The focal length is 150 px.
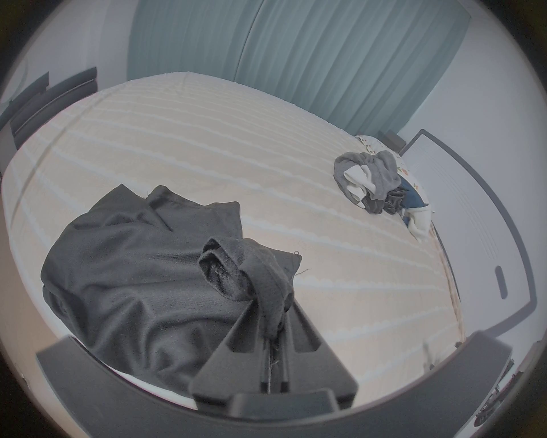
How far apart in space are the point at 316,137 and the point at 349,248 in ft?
1.686

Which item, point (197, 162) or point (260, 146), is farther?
point (260, 146)

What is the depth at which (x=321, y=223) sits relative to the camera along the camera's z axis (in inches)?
10.86

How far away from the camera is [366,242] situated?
0.297 metres

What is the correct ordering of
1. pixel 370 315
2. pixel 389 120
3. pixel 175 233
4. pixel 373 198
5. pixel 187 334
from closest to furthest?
pixel 187 334, pixel 175 233, pixel 370 315, pixel 373 198, pixel 389 120

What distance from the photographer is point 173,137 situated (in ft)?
0.868

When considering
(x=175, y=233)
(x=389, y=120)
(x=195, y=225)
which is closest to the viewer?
(x=175, y=233)

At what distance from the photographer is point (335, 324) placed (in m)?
0.172

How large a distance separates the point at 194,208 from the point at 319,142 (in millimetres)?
551

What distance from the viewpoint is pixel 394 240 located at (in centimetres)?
35.8

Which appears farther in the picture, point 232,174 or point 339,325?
point 232,174

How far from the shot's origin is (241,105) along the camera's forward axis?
512 millimetres

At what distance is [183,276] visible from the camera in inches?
5.19

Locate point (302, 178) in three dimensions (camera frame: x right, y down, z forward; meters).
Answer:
(0.071, -0.096, 0.339)

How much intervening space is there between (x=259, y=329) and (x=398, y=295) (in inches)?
14.17

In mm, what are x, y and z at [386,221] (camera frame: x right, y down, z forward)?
(357, 7, 396)

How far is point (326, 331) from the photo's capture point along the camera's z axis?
163mm

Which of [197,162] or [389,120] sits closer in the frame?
[197,162]

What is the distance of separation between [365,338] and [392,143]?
1.606 m

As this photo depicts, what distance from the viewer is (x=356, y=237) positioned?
0.294 meters

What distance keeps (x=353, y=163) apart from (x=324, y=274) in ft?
1.185

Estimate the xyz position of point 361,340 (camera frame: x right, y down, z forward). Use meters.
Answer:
(0.137, 0.187, 0.166)

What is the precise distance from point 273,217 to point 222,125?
321mm
